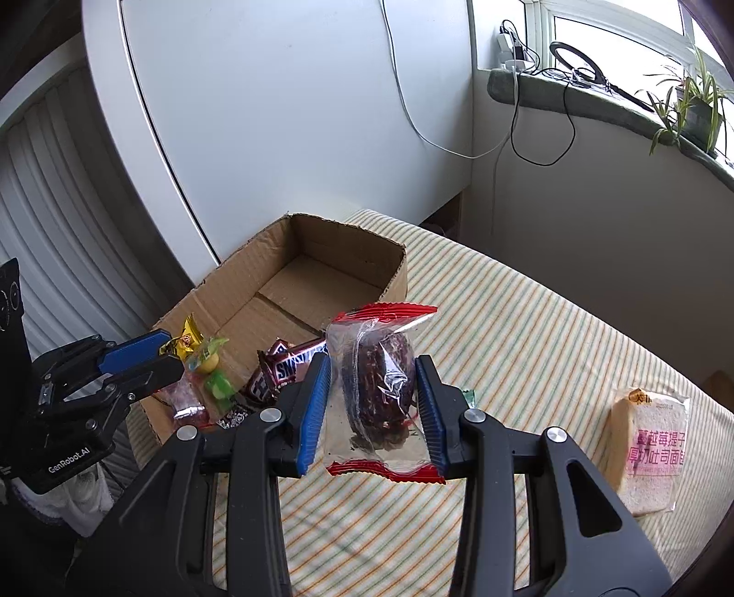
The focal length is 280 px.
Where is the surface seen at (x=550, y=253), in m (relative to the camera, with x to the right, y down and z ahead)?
(0.439, -0.089, 0.577)

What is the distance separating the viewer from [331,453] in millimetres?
94

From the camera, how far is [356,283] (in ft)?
0.991

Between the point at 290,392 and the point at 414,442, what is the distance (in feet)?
0.159

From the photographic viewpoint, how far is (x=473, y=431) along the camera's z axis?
0.069 meters

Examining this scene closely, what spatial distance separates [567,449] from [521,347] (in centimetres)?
18.9

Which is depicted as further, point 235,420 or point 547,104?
point 547,104

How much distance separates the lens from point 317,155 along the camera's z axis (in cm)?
32.4

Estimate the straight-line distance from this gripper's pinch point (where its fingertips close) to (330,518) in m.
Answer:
0.130

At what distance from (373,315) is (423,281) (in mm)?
187

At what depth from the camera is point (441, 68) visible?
0.388 meters

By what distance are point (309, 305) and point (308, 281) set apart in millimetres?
36

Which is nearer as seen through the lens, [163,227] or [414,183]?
[163,227]

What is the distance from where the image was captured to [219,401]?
8.44 inches

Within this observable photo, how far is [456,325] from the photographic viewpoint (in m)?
0.254

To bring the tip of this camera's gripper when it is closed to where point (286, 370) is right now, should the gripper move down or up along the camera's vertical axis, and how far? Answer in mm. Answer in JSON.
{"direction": "down", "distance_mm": 25}

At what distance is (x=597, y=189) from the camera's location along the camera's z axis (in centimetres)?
40.5

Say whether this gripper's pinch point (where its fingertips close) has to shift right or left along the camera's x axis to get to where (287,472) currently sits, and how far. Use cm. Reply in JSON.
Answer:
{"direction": "left", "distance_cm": 2.3}

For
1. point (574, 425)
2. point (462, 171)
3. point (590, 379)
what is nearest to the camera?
point (574, 425)

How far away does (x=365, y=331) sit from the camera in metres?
0.109

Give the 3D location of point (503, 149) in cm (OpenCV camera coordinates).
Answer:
(30.0, -31.4, 52.1)

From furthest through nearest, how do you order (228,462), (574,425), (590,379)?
(590,379)
(574,425)
(228,462)

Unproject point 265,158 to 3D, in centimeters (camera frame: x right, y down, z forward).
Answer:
(-11.5, -14.7, 27.5)

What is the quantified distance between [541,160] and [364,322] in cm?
58.6

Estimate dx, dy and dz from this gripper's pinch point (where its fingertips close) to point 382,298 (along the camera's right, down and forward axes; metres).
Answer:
(0.009, -0.031, 0.080)

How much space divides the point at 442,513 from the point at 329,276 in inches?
10.09
